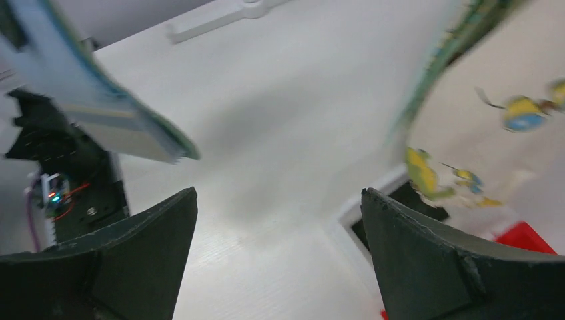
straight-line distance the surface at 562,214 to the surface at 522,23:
35.0 cm
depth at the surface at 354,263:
34.4 cm
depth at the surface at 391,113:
46.3 cm
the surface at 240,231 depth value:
41.5 cm
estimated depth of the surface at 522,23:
15.9 cm
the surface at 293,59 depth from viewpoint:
52.7 cm
